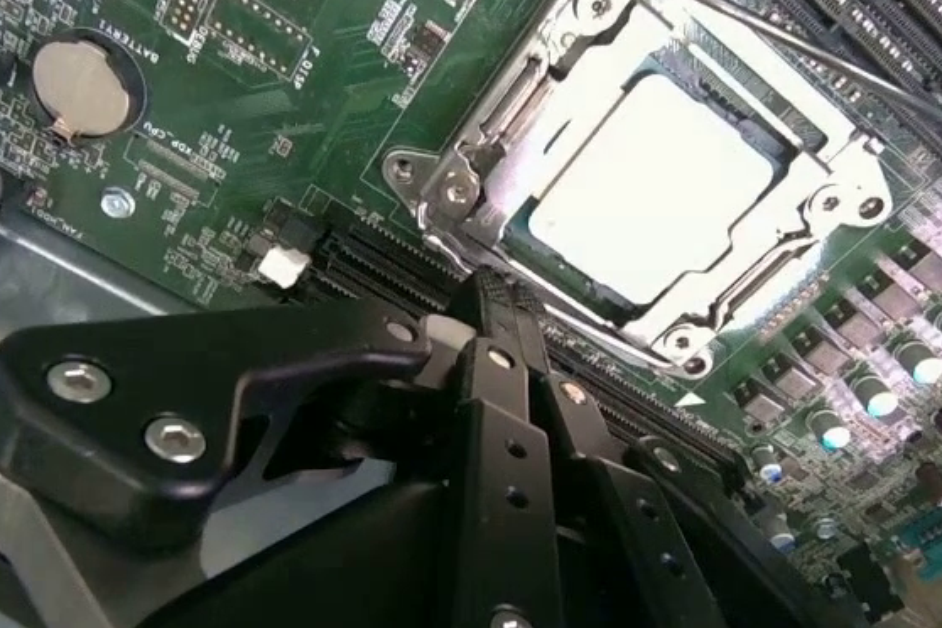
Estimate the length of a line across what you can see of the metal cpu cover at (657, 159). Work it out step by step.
Actual size ≈ 7.1 cm
Opposite edges: (554, 300), (751, 32)
Size in the image = √((751 - 554)² + (300 - 32)²) = 333 px
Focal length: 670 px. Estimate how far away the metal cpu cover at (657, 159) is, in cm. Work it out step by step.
Depth = focal length · actual size / size in the image = 670 · 7.1 / 333 = 14.3 cm
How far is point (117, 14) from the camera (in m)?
0.137
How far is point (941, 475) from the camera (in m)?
0.196
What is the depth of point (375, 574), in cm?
7.1
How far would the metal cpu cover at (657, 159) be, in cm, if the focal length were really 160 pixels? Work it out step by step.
Depth = focal length · actual size / size in the image = 160 · 7.1 / 333 = 3.4 cm
